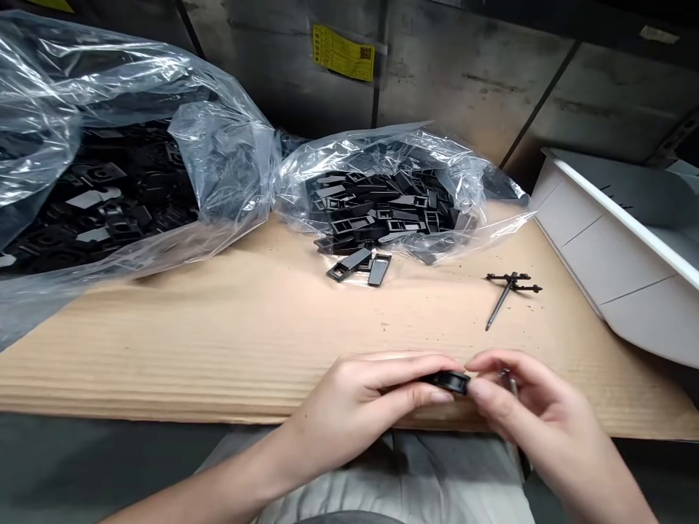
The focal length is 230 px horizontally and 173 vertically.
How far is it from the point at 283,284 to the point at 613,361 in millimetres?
348

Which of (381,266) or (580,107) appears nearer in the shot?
(381,266)

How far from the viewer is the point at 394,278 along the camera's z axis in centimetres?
26.1

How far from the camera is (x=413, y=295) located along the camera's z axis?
0.790 ft

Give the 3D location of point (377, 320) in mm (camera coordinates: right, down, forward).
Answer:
(28, 74, 223)

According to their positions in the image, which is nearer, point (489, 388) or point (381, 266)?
point (489, 388)

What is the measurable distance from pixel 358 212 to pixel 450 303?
0.612 ft

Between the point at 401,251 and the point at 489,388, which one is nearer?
the point at 489,388

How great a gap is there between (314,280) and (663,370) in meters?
0.38

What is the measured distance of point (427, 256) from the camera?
0.898ft

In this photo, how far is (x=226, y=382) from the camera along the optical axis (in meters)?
0.20

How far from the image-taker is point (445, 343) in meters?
0.20

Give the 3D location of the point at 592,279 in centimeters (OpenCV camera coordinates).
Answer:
(29.4, 2.9, 21.7)

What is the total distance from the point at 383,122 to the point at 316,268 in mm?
386

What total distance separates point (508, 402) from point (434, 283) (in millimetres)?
160

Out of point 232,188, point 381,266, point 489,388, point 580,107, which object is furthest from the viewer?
point 580,107

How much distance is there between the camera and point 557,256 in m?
0.28

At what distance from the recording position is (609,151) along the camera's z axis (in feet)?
1.02

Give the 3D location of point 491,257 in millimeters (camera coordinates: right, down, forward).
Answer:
(192, -7, 280)

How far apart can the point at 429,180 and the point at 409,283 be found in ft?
0.78

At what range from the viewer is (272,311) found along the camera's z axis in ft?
0.77

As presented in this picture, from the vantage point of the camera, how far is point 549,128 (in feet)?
1.06

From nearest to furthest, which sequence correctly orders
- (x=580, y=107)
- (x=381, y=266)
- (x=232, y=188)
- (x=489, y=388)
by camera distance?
1. (x=489, y=388)
2. (x=232, y=188)
3. (x=381, y=266)
4. (x=580, y=107)
